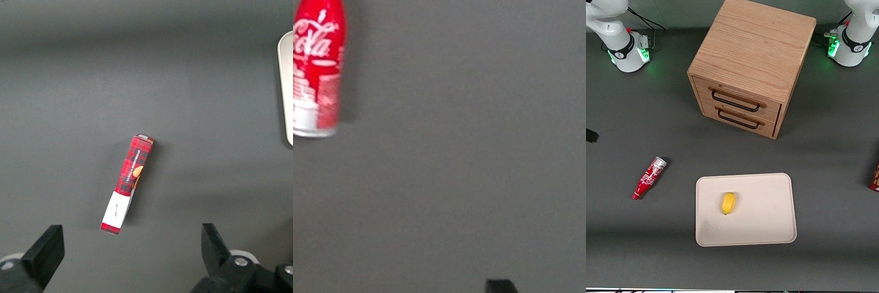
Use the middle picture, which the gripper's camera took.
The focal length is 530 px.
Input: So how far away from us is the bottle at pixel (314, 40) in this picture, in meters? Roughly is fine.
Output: 0.47 meters
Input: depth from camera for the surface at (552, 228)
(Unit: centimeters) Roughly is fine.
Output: 61 centimeters
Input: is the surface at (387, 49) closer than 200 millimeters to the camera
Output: no
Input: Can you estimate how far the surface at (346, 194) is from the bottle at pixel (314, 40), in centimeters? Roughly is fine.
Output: 17 centimeters
